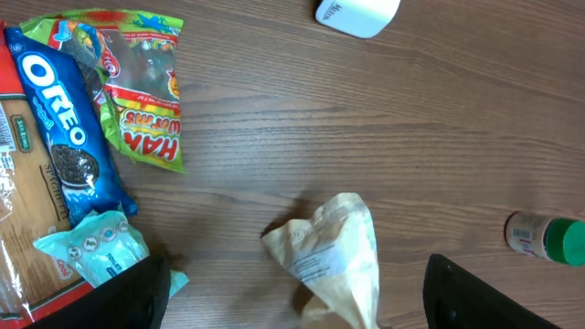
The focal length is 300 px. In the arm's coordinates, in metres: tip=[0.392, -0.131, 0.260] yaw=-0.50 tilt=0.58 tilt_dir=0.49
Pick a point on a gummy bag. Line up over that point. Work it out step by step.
Gummy bag: at (119, 41)
Where the gripper would land: (215, 197)
Gap right in the picture ≈ -0.091 m
Gap up in the picture ≈ 0.146 m
Picture right, in the arm's axes = (cos(yaw), sin(yaw)) = (cos(-0.50), sin(-0.50)) = (0.878, -0.479)
Picture up, in the arm's axes = (-sin(yaw), cos(yaw)) = (0.479, 0.878)
Move = gap right × picture right + gap up × picture up = -0.091 × (0.878, -0.479) + 0.146 × (0.479, 0.878) = (-0.010, 0.172) m
New position = tip + move = (0.392, -0.131) + (-0.010, 0.172) = (0.382, 0.041) m
Distance to move = √((-0.010)² + 0.172²) = 0.172 m
Lined up before moving (within 0.02 m)? 0.172 ≥ 0.02, so no
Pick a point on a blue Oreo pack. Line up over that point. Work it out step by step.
Blue Oreo pack: at (61, 108)
Where the gripper would land: (215, 197)
Gap right in the picture ≈ -0.142 m
Gap up in the picture ≈ 0.087 m
Picture right, in the arm's axes = (cos(yaw), sin(yaw)) = (cos(-0.50), sin(-0.50)) = (0.878, -0.479)
Picture up, in the arm's axes = (-sin(yaw), cos(yaw)) = (0.479, 0.878)
Move = gap right × picture right + gap up × picture up = -0.142 × (0.878, -0.479) + 0.087 × (0.479, 0.878) = (-0.083, 0.144) m
New position = tip + move = (0.392, -0.131) + (-0.083, 0.144) = (0.309, 0.013) m
Distance to move = √((-0.083)² + 0.144²) = 0.166 m
Lined up before moving (within 0.02 m)? 0.166 ≥ 0.02, so no
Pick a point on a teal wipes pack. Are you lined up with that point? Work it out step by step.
Teal wipes pack: at (102, 247)
Where the gripper would land: (215, 197)
Gap right in the picture ≈ -0.104 m
Gap up in the picture ≈ -0.039 m
Picture right, in the arm's axes = (cos(yaw), sin(yaw)) = (cos(-0.50), sin(-0.50)) = (0.878, -0.479)
Picture up, in the arm's axes = (-sin(yaw), cos(yaw)) = (0.479, 0.878)
Move = gap right × picture right + gap up × picture up = -0.104 × (0.878, -0.479) + (-0.039) × (0.479, 0.878) = (-0.110, 0.016) m
New position = tip + move = (0.392, -0.131) + (-0.110, 0.016) = (0.282, -0.115) m
Distance to move = √((-0.110)² + 0.016²) = 0.111 m
Lined up (within 0.02 m)? 0.111 ≥ 0.02, so no
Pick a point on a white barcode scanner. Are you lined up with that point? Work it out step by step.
White barcode scanner: at (358, 17)
Where the gripper would land: (215, 197)
Gap right in the picture ≈ 0.164 m
Gap up in the picture ≈ 0.219 m
Picture right, in the arm's axes = (cos(yaw), sin(yaw)) = (cos(-0.50), sin(-0.50)) = (0.878, -0.479)
Picture up, in the arm's axes = (-sin(yaw), cos(yaw)) = (0.479, 0.878)
Move = gap right × picture right + gap up × picture up = 0.164 × (0.878, -0.479) + 0.219 × (0.479, 0.878) = (0.249, 0.114) m
New position = tip + move = (0.392, -0.131) + (0.249, 0.114) = (0.641, -0.017) m
Distance to move = √(0.249² + 0.114²) = 0.274 m
Lined up (within 0.02 m)? 0.274 ≥ 0.02, so no
